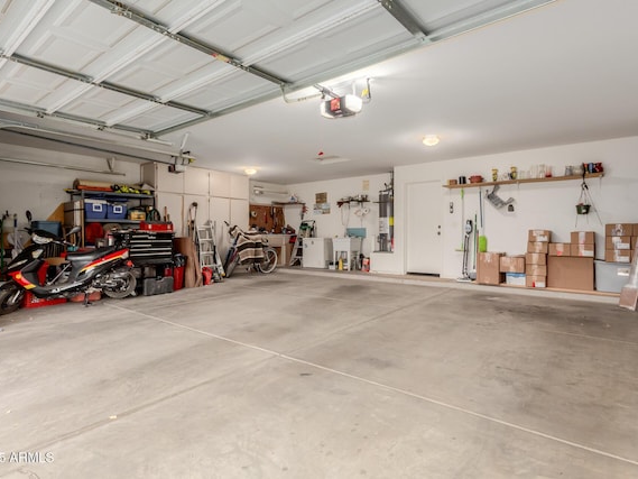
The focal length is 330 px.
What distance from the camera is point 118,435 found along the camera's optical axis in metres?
1.78

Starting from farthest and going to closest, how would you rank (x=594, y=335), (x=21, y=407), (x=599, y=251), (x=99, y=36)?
(x=599, y=251)
(x=594, y=335)
(x=99, y=36)
(x=21, y=407)

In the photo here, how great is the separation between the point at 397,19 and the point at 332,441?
8.65 feet

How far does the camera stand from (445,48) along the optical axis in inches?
108

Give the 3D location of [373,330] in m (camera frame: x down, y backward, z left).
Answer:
(0.99, -3.61, -0.61)

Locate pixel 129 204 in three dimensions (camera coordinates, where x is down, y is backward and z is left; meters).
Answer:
(-0.73, -7.18, 3.98)

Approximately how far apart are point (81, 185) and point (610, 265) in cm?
901

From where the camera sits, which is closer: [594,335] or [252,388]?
[252,388]

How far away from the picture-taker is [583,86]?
11.4ft

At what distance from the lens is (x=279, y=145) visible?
5.98 metres

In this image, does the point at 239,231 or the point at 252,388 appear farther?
the point at 239,231

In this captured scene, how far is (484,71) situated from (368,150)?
10.7 ft

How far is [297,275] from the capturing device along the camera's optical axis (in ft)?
27.6

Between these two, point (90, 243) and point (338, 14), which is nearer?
point (338, 14)

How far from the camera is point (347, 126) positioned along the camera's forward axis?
16.1 ft

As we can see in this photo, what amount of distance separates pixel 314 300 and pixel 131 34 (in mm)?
3930

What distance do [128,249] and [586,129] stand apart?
7.40 m

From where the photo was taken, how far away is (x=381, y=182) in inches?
346

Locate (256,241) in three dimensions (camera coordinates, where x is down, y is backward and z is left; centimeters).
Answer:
(5, -824, 153)

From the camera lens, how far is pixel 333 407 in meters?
2.00

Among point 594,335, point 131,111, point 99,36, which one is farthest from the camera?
point 131,111

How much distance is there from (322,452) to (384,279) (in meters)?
5.94

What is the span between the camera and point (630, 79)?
3.26m
